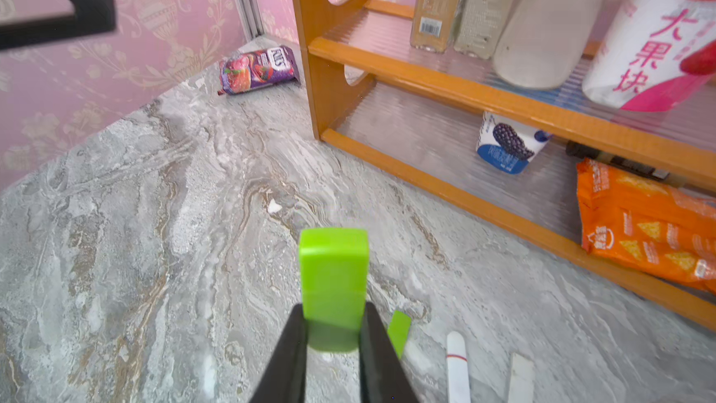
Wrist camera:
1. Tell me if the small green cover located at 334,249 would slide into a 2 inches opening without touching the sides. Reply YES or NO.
YES
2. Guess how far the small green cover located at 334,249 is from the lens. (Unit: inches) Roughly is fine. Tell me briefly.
Approximately 3 inches.
